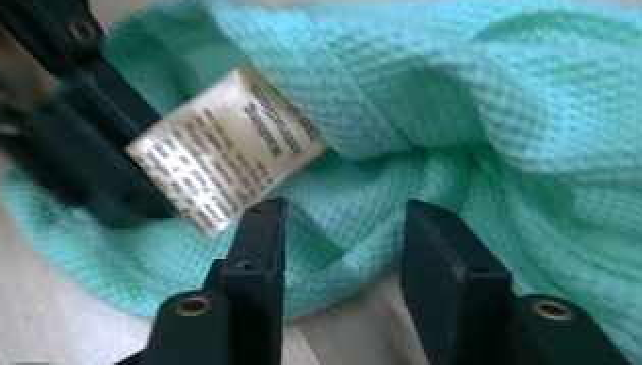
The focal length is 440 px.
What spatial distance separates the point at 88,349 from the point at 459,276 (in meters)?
0.103

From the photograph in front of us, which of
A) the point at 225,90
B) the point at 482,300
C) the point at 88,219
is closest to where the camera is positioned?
the point at 482,300

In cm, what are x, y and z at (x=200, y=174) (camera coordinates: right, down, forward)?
(-2.6, -0.2, 9.6)

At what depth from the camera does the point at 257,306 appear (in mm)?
67

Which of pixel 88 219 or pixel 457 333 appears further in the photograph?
pixel 88 219

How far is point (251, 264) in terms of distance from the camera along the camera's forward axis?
0.070 m

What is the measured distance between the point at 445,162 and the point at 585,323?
0.049 m

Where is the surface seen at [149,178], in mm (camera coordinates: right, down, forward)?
(-44, -1, 112)

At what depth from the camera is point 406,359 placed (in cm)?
10.8

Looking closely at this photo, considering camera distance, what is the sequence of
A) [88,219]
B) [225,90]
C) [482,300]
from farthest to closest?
[88,219]
[225,90]
[482,300]

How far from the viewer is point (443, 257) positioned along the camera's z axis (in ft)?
0.244

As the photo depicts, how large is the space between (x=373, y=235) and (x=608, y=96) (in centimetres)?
5.1

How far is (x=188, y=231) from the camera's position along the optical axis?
0.111m

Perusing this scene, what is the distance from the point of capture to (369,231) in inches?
4.05

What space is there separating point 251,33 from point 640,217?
0.276 feet

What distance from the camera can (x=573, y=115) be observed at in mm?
81

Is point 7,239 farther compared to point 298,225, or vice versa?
point 7,239

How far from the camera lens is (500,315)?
0.222 feet

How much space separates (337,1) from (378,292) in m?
0.118

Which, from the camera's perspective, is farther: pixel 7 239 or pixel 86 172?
pixel 7 239

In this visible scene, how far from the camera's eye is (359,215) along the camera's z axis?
10.3 cm

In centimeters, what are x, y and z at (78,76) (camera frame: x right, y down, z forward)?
(-6.1, -2.7, 10.9)

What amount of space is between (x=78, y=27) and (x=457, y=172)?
0.098 m
